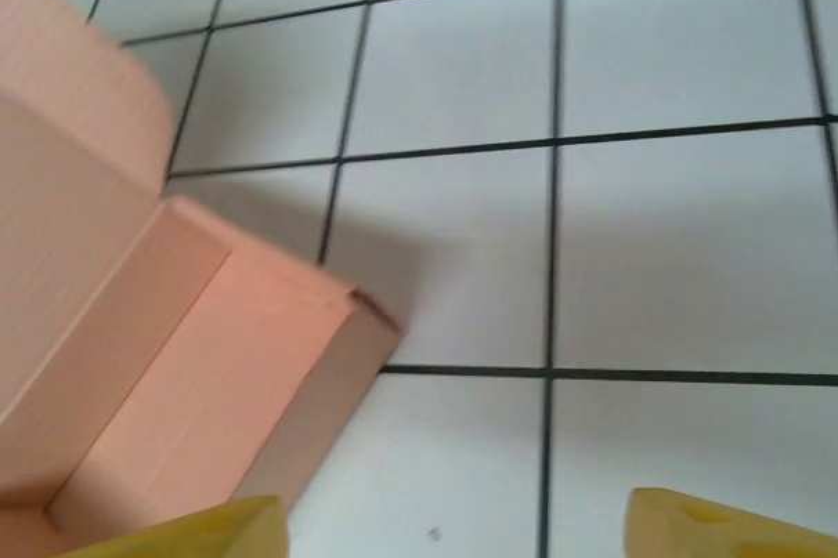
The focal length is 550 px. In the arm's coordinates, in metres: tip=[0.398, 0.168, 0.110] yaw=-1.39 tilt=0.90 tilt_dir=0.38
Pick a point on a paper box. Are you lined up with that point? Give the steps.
Paper box: at (185, 369)
Where the gripper would land if lowered vertically: (529, 538)
Error right in the image: about -0.144 m
Error up in the image: about 0.072 m
Image right, in the arm's axes = (cos(yaw), sin(yaw)) = (cos(-1.39), sin(-1.39)) = (0.180, -0.984)
Image up, in the arm's axes = (-sin(yaw), cos(yaw)) = (0.984, 0.180)
Move = error right * image right + error up * image up = -0.144 * (0.180, -0.984) + 0.072 * (0.984, 0.180) = (0.045, 0.155) m
New position = tip + move = (0.398, 0.168) + (0.045, 0.155) = (0.443, 0.323) m
Distance to move = sqrt(0.045^2 + 0.155^2) = 0.161 m
Lined up (within 0.02 m)? 0.161 >= 0.02, so no
